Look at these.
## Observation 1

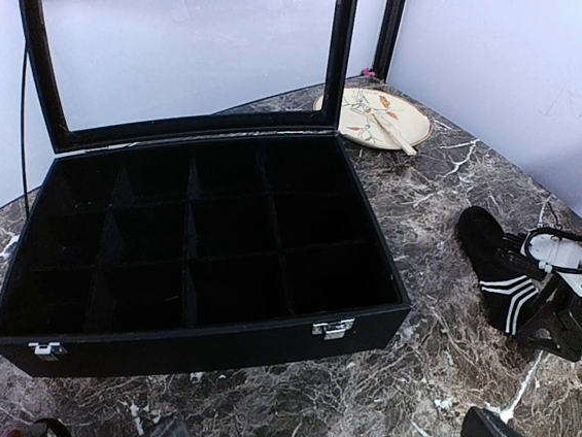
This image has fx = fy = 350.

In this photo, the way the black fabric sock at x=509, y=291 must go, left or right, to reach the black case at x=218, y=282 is left.
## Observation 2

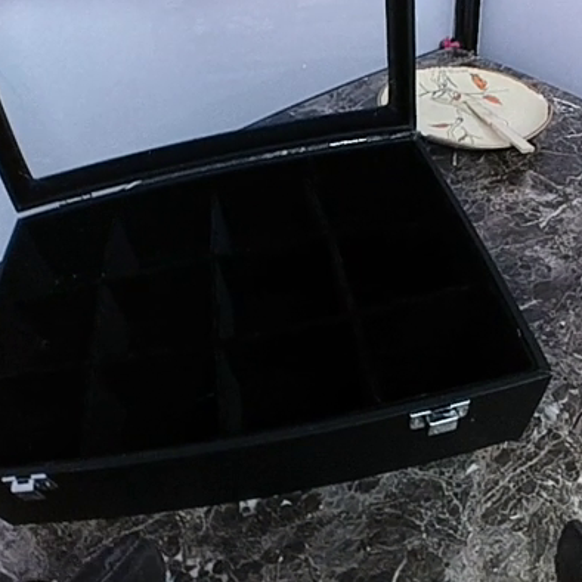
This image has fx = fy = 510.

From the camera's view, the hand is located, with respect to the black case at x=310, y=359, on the right.
